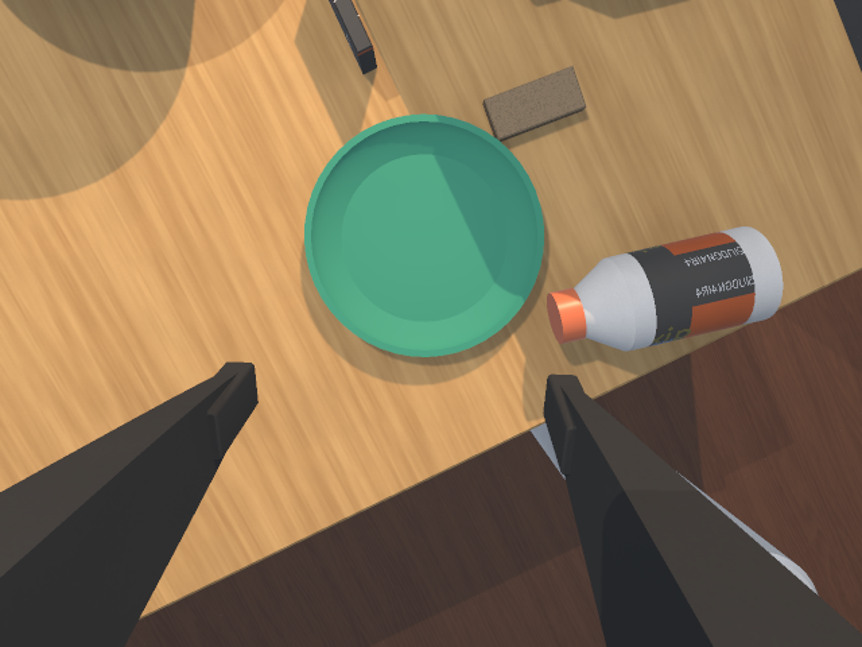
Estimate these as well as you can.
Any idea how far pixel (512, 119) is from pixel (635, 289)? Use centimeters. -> 12.1
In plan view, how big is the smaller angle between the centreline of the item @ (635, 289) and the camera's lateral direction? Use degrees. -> 13
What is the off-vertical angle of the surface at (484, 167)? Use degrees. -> 62
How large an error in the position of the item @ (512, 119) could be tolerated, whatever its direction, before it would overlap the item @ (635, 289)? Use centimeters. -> 8.7
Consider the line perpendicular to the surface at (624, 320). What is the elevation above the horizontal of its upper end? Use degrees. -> 55
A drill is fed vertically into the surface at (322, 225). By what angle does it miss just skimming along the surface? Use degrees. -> 55
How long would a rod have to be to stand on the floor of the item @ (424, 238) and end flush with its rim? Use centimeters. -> 1.1
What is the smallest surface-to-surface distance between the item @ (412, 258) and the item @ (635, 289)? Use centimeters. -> 1.0
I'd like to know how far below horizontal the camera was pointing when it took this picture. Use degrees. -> 84
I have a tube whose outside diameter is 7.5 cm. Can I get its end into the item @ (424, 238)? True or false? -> True.
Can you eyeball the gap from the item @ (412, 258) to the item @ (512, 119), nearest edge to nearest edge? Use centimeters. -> 0.3
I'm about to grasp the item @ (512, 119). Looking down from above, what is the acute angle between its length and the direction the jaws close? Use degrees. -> 23
